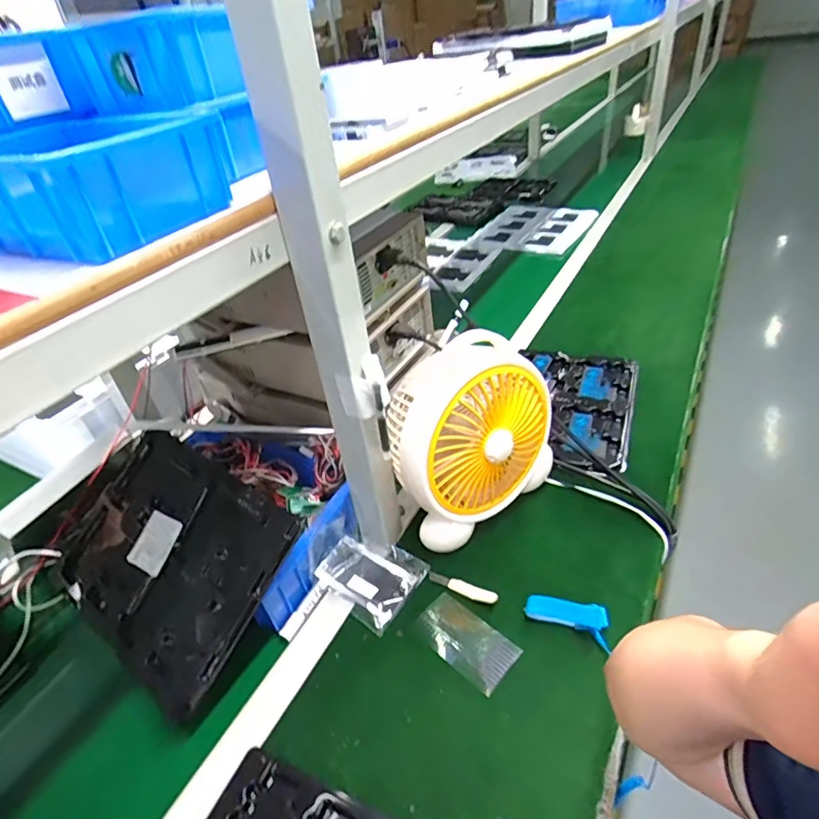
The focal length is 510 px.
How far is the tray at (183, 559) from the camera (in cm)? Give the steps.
Edges: (260, 491), (139, 682)
Actual span parallel to the image plane ≈ 25.6 cm
Span in pixels = √((260 - 139)² + (682 - 491)²) = 226 px
Depth = focal length · actual span / span in pixels = 510 · 25.6 / 226 = 57.8 cm
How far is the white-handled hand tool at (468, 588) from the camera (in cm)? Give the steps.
Edges: (428, 576), (497, 601)
Actual span parallel to the image plane ≈ 8.5 cm
Span in pixels = √((497 - 428)² + (601 - 576)²) = 73 px
Depth = focal length · actual span / span in pixels = 510 · 8.5 / 73 = 59.4 cm
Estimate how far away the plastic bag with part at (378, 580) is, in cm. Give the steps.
Edges: (332, 549), (403, 606)
Actual span parallel to the image plane ≈ 10.9 cm
Span in pixels = √((403 - 332)² + (606 - 549)²) = 91 px
Depth = focal length · actual span / span in pixels = 510 · 10.9 / 91 = 61.1 cm
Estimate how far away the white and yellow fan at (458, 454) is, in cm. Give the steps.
Edges: (445, 330), (445, 553)
Actual span parallel to the image plane ≈ 27.6 cm
Span in pixels = 553 - 330 = 223 px
Depth = focal length · actual span / span in pixels = 510 · 27.6 / 223 = 63.1 cm
